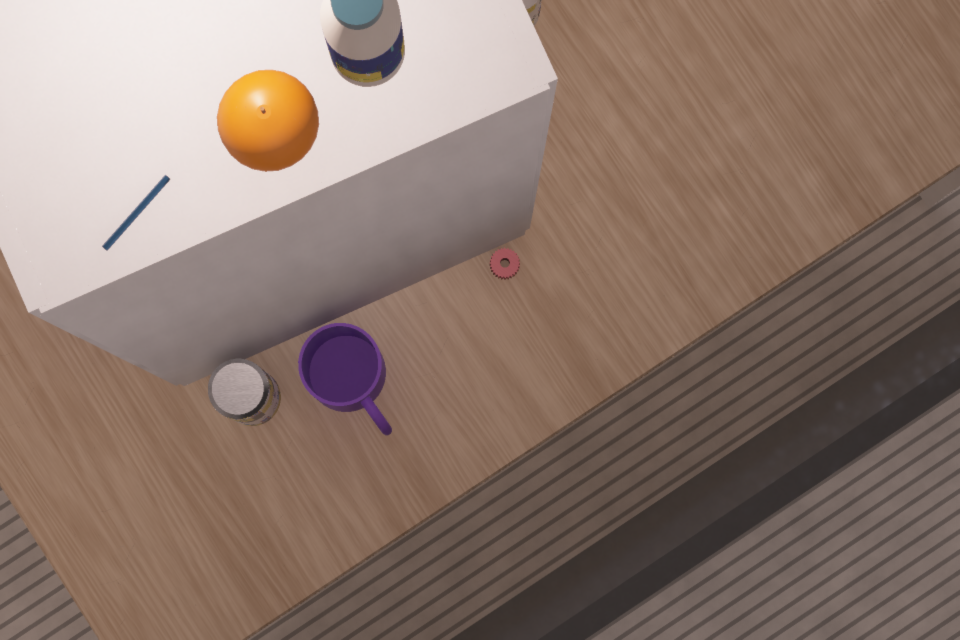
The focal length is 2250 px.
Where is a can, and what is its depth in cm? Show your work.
Location: (244, 392)
Opposite edges: (231, 419), (257, 366)
Span in the image = √((257 - 231)² + (419 - 366)²) = 59 px
Real span ≈ 5.1 cm
Depth = focal length × real span / span in the image = 2250 × 5.1 / 59 = 194.5 cm
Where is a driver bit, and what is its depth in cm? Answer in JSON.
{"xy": [136, 212], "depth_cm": 139.8}
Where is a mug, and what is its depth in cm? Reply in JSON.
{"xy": [344, 370], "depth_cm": 208.8}
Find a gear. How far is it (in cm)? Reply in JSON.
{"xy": [507, 257], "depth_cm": 208.4}
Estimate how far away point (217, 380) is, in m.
1.956
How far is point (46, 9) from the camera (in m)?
1.414
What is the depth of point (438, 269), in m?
2.073
